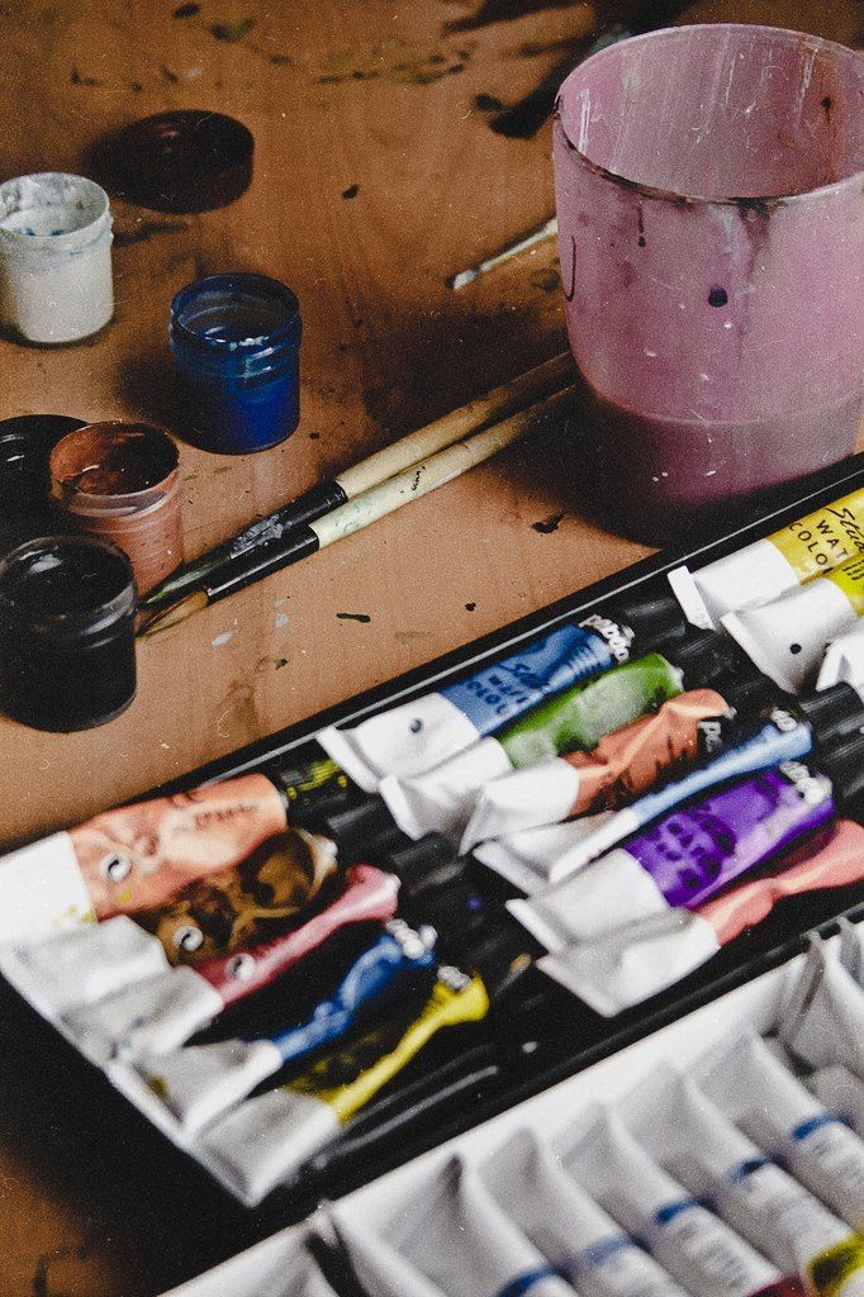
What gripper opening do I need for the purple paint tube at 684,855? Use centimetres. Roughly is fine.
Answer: Just about 2 cm.
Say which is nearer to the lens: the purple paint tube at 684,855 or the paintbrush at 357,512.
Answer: That's the purple paint tube.
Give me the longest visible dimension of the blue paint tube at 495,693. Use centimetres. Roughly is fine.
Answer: close to 8 cm
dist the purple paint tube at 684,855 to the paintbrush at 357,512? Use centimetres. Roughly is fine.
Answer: About 14 cm, straight-line.
